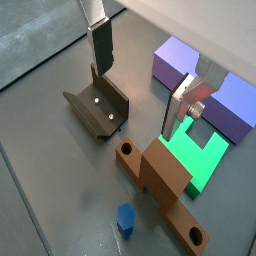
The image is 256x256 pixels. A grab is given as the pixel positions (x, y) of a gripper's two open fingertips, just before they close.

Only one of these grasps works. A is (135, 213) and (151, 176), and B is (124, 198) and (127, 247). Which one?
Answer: B

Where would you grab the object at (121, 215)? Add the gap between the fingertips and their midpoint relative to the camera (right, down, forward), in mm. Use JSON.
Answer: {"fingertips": [[110, 221], [141, 222]], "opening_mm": 43, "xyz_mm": [1, 98, 215]}

